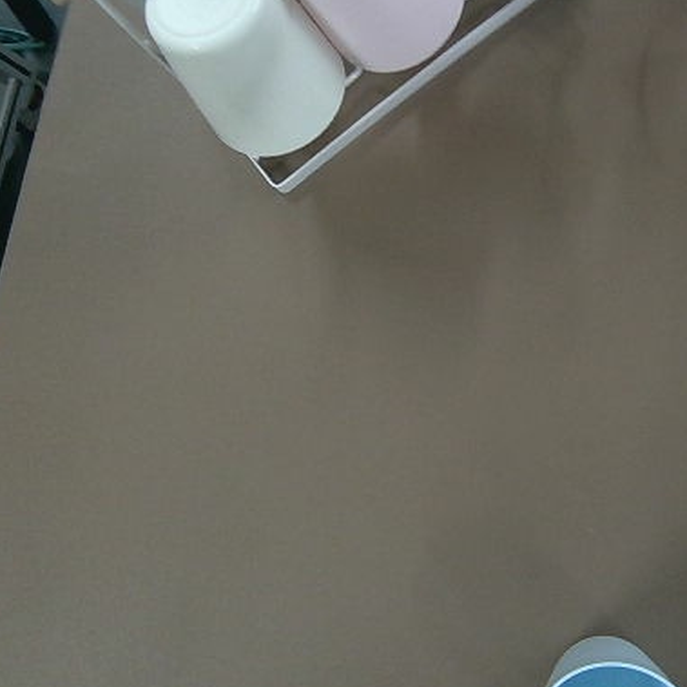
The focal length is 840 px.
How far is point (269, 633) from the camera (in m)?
0.489
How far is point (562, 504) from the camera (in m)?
0.481
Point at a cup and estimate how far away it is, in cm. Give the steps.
Position in the image: (256, 66)
Endpoints: (187, 89), (300, 9)
Size in pixels = √((300 - 187)² + (89 - 9)²) = 138 px
Physical size ≈ 6.6 cm
Distance = focal length × physical size / size in pixels = 840 × 6.6 / 138 = 40.2 cm
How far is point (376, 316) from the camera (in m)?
0.518
